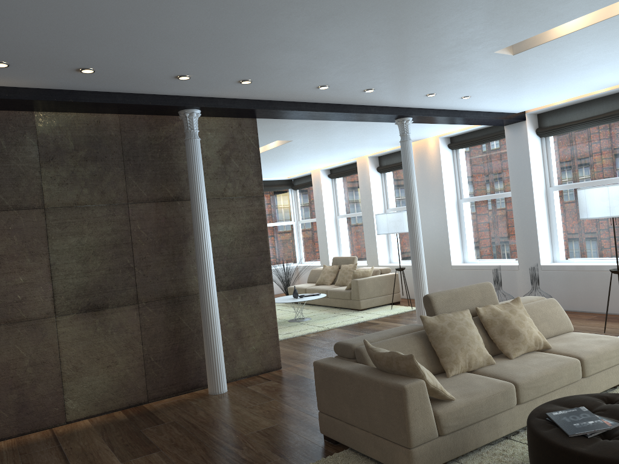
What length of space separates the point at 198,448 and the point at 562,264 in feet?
20.0

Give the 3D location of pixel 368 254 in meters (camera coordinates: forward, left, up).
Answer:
(11.66, -1.28, -0.48)

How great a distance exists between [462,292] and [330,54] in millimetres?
2271

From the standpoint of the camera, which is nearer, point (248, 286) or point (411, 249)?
point (248, 286)

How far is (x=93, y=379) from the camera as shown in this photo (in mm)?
5087

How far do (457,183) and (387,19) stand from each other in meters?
6.40

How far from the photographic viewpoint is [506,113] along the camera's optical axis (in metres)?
7.92

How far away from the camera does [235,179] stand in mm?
5984

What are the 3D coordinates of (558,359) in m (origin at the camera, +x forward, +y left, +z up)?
(4.08, -1.90, -0.97)

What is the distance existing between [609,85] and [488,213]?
3.05 meters

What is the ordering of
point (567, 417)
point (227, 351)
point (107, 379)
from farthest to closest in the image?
point (227, 351)
point (107, 379)
point (567, 417)

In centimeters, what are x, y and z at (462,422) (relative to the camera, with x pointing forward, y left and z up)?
(337, -96, -120)

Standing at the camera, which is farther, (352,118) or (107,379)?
(352,118)

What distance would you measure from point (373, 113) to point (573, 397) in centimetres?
417

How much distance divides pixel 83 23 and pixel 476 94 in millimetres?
4676

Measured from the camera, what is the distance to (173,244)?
5573 mm

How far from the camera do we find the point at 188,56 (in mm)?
4170

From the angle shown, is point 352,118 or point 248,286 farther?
point 352,118

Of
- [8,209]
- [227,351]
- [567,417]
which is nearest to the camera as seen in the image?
[567,417]

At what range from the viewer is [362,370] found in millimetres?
3581

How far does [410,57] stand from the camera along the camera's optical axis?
4760mm

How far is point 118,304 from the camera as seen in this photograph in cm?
525

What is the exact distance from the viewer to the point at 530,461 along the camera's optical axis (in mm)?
2981
